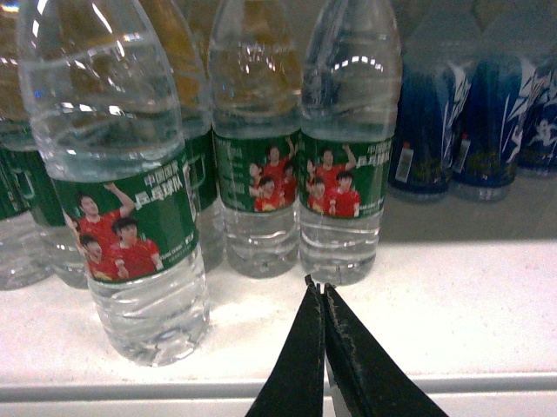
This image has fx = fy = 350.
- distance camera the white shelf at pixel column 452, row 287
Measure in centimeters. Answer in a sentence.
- The camera is 26.3cm from the white shelf at pixel column 452, row 287.
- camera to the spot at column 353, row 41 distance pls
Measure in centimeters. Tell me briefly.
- 18.4cm from the camera.
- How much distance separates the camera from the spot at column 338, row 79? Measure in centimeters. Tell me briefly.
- Roughly 19.8cm from the viewpoint.
